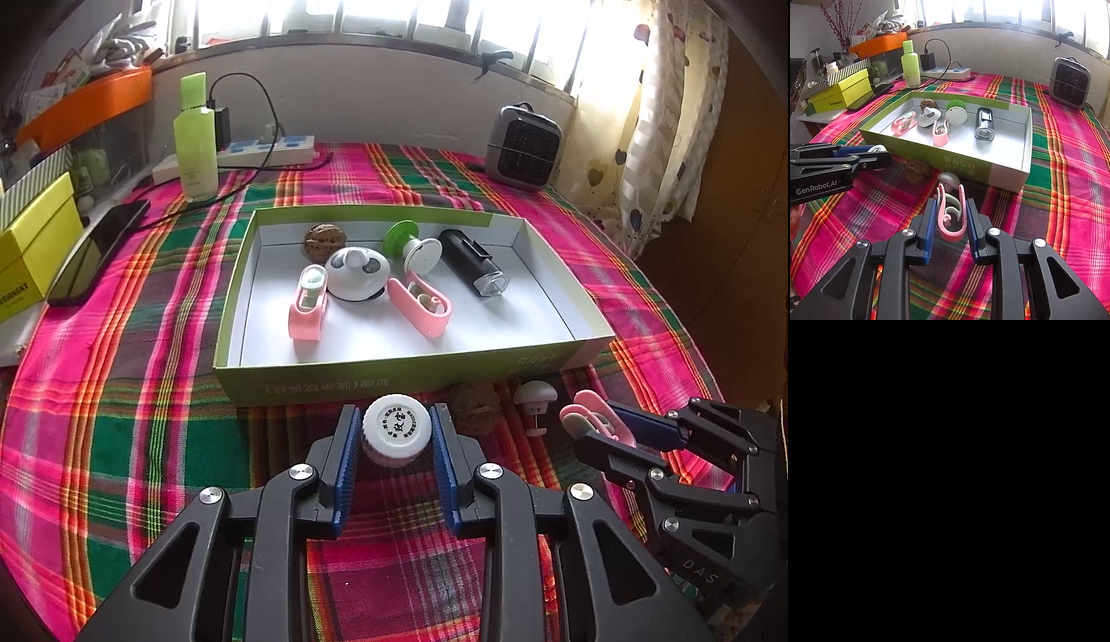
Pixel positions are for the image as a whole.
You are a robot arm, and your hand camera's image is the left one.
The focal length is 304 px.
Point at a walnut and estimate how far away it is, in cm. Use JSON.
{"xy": [475, 407], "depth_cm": 13.9}
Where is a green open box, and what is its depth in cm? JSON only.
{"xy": [394, 383], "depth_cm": 14.4}
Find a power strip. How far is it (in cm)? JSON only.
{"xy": [266, 150], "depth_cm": 33.2}
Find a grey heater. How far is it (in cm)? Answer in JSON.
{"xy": [525, 148], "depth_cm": 36.5}
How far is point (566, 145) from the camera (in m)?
0.568
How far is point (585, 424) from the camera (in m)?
0.126
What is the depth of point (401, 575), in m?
0.103
